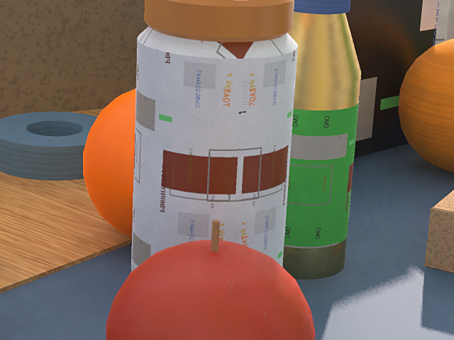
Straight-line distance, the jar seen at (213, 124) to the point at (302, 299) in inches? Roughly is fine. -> 3 inches
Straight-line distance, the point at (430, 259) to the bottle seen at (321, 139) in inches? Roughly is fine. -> 3 inches
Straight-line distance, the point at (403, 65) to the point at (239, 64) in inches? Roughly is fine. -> 12 inches
